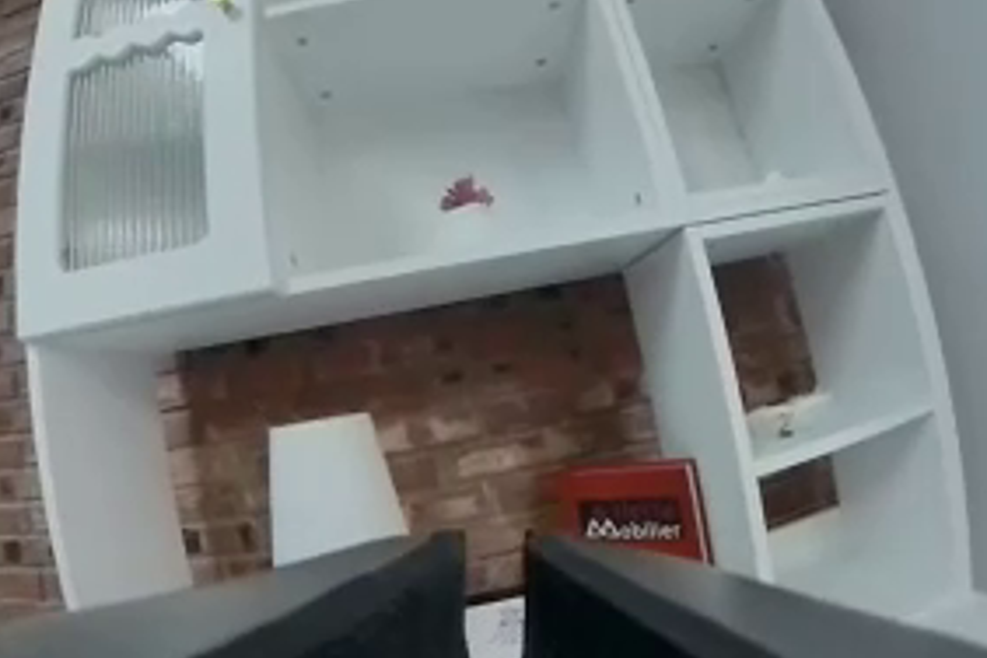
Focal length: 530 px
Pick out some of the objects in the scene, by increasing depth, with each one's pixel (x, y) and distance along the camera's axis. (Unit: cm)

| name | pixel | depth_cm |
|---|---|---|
| white lampshade | [330, 484] | 50.5 |
| red book | [631, 505] | 59.9 |

